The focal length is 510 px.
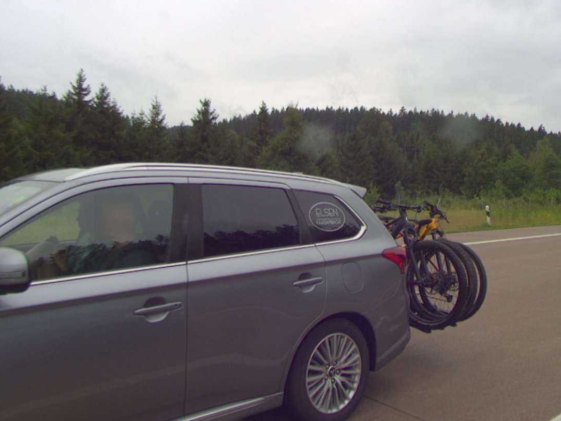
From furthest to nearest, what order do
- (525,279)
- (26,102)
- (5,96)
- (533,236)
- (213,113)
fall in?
(213,113), (26,102), (5,96), (533,236), (525,279)

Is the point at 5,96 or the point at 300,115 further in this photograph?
the point at 300,115

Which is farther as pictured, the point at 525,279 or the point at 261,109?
the point at 261,109

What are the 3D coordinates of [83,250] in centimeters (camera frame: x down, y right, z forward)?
(22, -114, 306)

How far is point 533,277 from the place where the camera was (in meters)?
9.09

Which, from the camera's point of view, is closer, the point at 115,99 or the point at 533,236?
the point at 533,236

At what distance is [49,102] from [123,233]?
46884 mm

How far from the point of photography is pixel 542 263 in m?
10.8

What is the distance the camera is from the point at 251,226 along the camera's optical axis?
11.3ft

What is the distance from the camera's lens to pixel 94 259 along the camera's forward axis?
297cm

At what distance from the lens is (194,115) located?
197 feet

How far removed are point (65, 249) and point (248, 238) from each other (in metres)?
1.15

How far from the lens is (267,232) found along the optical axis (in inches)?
137

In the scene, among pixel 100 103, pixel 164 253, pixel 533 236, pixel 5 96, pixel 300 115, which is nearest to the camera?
pixel 164 253

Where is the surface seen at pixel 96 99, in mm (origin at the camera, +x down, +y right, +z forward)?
(-11182, -19203, 54442)

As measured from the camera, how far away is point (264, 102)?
203ft

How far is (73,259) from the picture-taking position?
305cm

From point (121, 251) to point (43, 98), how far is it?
55775mm

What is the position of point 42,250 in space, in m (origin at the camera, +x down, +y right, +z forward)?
(0.24, -1.48, 3.28)

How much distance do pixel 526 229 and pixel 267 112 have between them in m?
43.7

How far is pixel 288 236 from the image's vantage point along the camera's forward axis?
3.27 metres

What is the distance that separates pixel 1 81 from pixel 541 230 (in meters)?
37.5

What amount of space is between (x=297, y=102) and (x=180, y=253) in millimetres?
47156
